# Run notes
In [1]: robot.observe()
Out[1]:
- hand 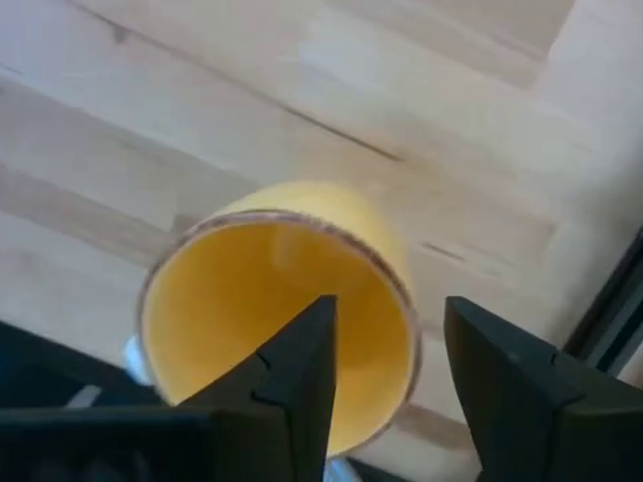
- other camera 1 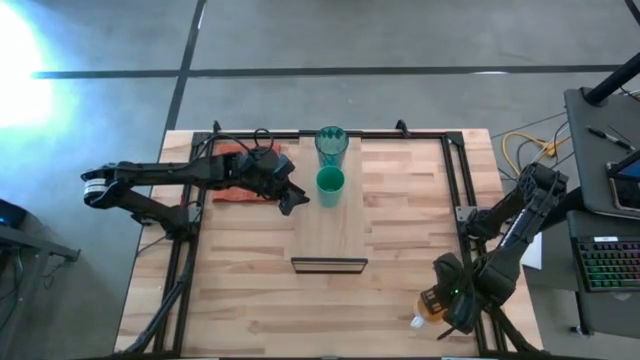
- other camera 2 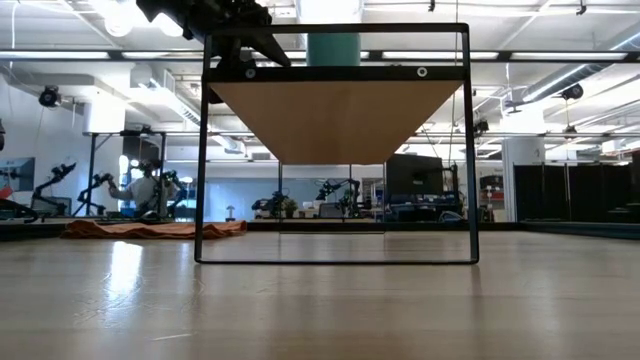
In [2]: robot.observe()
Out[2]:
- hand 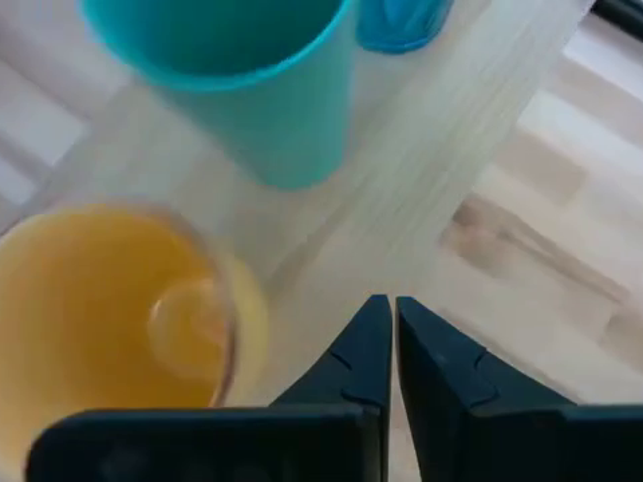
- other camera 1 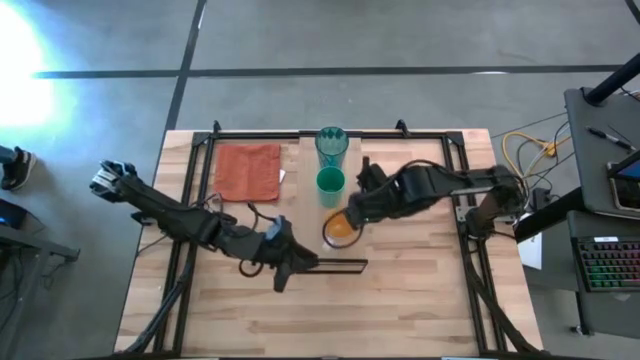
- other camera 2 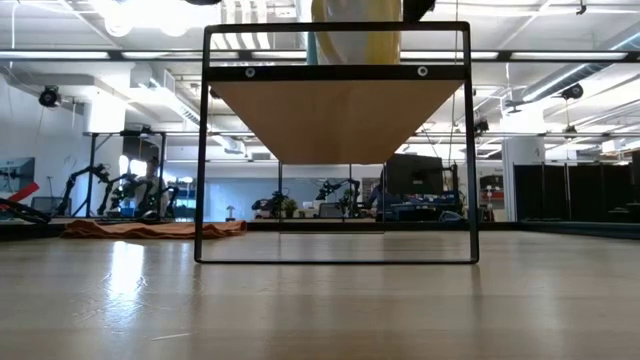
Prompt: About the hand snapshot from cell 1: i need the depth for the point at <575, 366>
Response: 6.8 centimeters

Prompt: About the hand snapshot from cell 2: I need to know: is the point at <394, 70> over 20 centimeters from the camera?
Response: Yes

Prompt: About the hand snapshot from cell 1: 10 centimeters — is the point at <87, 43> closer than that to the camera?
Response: No

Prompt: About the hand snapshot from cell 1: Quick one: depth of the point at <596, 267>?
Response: 21.6 centimeters

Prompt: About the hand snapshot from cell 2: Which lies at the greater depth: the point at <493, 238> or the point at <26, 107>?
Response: The point at <26, 107>

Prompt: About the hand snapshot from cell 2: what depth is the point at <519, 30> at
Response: 24.4 centimeters

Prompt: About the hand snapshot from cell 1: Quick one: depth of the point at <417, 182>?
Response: 21.5 centimeters

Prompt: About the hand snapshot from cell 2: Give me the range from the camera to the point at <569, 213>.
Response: 36.5 centimeters

